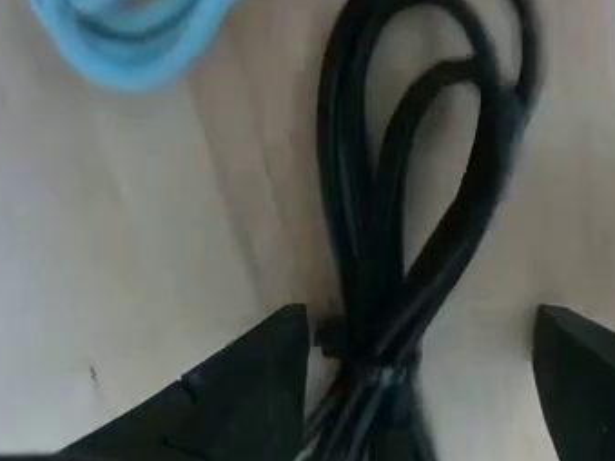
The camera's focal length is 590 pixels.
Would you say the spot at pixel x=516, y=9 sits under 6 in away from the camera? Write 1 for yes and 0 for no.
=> 1
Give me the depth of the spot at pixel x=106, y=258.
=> The camera is 4.4 in from the spot at pixel x=106, y=258.
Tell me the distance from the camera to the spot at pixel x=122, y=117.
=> About 4.1 in.
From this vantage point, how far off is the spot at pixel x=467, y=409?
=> Approximately 4.3 in.
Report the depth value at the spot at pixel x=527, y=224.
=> About 3.9 in from the camera.
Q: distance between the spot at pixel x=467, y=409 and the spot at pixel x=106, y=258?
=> Around 2.9 in, point to point.
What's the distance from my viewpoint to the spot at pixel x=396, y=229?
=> 3.9 in.
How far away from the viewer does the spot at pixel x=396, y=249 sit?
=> Depth: 3.9 in.
